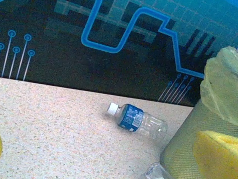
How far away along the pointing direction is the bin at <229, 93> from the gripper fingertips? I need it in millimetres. 203 millimetres ahead.
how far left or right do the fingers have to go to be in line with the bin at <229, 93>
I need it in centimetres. Probably 22.0 centimetres right.
